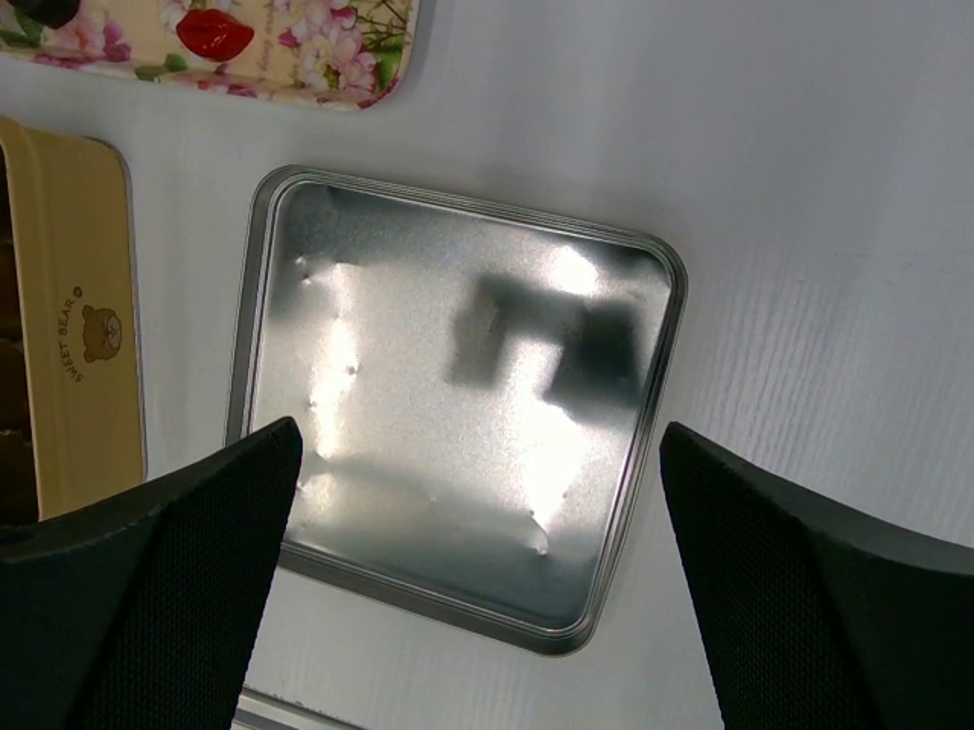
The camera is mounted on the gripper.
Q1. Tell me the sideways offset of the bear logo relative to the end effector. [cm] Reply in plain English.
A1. Roughly 17.6 centimetres to the left for the bear logo.

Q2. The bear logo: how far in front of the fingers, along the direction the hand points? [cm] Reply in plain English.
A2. About 10.5 centimetres, forward only.

